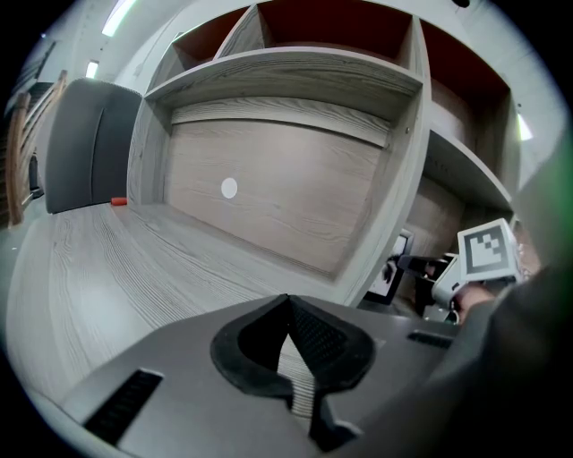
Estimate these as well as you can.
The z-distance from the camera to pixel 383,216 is 15.1 cm.
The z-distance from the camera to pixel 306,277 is 24.8 cm.
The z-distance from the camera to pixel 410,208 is 10.7 cm.
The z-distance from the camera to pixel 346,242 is 26.3 cm.
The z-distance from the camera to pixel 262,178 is 27.7 cm.
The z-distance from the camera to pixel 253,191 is 29.0 cm.
